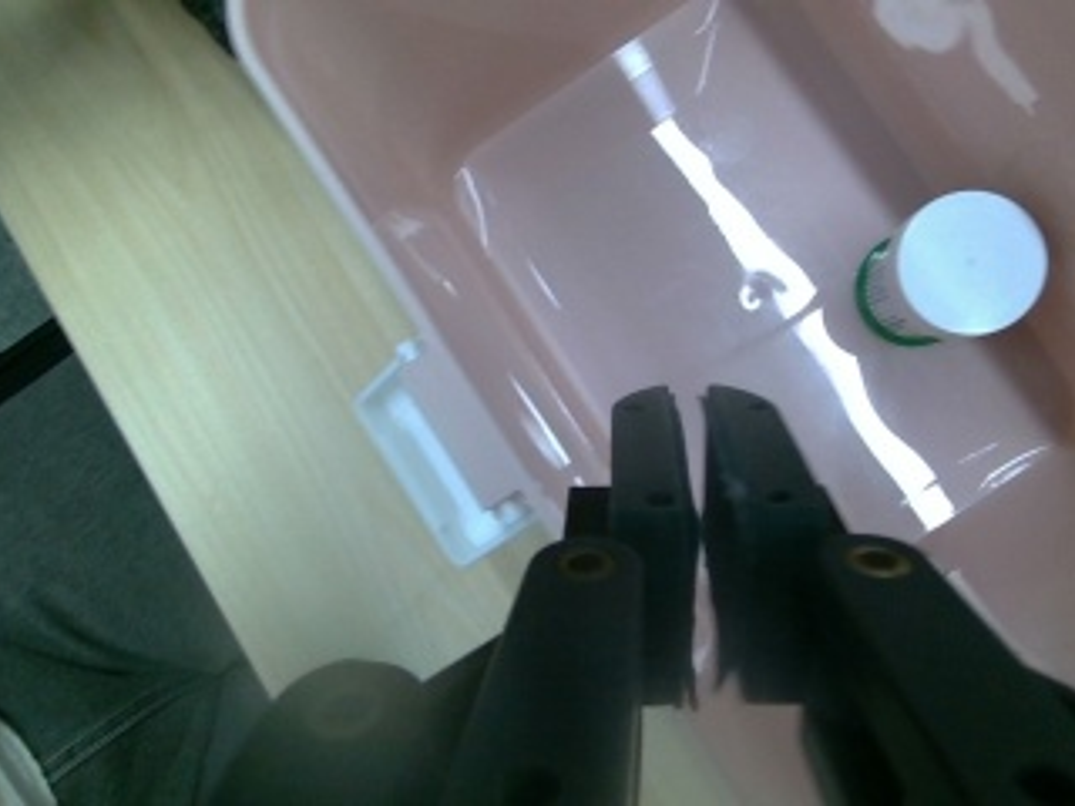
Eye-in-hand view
Prompt: check: width of the small bottle < 0.02 m?
Response: No

Prompt: length the small bottle please
Reply in plain English.
Response: 0.06 m end to end.

Prompt: How far does the small bottle lie from the point of view of this shot? Reply in plain English.
Response: The small bottle sits about 0.20 m away.

